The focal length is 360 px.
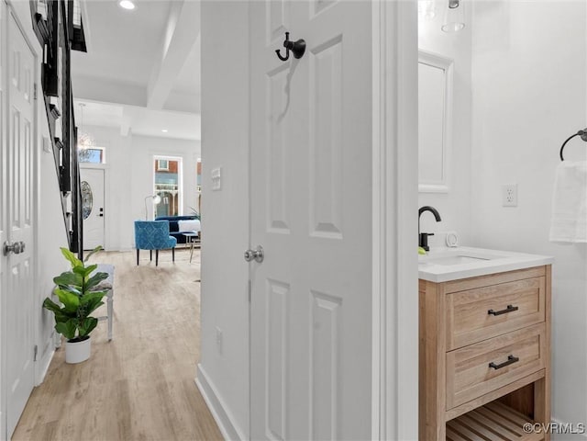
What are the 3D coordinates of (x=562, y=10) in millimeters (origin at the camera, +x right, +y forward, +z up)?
(1299, 1715, 1011)

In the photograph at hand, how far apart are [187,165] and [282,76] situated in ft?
29.2

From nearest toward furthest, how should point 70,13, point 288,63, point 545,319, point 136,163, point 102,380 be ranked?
point 288,63 → point 545,319 → point 102,380 → point 70,13 → point 136,163

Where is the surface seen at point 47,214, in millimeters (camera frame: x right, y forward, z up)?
(-1706, 2463, 41)

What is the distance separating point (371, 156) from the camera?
875mm

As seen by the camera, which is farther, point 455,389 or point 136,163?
point 136,163

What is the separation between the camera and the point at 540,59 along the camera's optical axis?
1796 mm

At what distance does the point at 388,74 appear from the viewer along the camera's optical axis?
0.85 m

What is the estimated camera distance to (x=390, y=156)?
2.80 feet

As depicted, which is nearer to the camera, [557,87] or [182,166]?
[557,87]

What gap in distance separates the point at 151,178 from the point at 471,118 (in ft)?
28.0

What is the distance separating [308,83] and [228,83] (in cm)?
74

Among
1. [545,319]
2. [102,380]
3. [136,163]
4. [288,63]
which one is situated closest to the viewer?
[288,63]

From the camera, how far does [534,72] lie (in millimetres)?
1822

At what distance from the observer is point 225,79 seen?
174cm

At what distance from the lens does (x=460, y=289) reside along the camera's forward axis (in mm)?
1271

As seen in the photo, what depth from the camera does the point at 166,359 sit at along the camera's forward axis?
254 centimetres

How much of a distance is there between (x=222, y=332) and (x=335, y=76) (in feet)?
4.46

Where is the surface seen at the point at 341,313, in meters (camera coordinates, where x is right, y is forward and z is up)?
(0.13, 0.98, -0.26)

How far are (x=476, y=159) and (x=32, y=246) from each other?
2696 millimetres

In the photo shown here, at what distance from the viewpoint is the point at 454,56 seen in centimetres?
201

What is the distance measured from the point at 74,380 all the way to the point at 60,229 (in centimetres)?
128

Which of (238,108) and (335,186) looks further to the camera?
(238,108)
